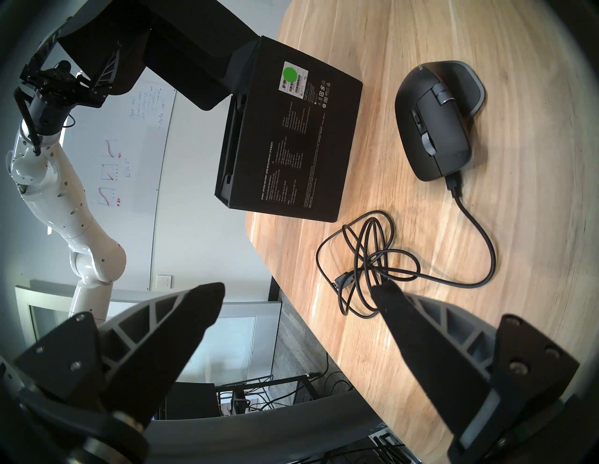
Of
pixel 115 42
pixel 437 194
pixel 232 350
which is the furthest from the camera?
pixel 232 350

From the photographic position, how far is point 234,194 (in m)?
0.26

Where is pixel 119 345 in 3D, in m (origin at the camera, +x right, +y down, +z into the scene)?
(-0.054, 0.037, 0.059)

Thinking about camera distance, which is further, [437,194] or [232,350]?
[232,350]

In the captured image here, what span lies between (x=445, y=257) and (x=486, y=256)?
3.4 centimetres

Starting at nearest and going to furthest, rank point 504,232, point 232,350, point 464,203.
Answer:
point 504,232 < point 464,203 < point 232,350

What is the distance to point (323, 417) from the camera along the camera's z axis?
42.4cm

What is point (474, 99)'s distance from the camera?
6.34 inches

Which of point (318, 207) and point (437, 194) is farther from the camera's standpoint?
point (318, 207)

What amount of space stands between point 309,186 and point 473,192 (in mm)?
185

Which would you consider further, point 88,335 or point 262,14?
point 262,14

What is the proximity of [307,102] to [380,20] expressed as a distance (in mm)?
178

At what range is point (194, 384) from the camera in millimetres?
1197

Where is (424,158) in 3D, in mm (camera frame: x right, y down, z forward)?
(108, -56, 183)

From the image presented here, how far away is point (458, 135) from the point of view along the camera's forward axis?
15.2 centimetres

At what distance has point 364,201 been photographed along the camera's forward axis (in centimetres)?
28.2

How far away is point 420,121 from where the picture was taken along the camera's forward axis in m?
0.17

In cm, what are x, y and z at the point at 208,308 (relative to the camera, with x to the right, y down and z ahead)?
(-3.6, 3.4, 9.1)

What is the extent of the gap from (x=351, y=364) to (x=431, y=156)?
0.25 metres

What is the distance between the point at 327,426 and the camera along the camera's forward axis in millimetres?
408

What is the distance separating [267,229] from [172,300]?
1.767 ft

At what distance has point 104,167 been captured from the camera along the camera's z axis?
160.8 centimetres

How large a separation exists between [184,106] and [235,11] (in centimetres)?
92.6
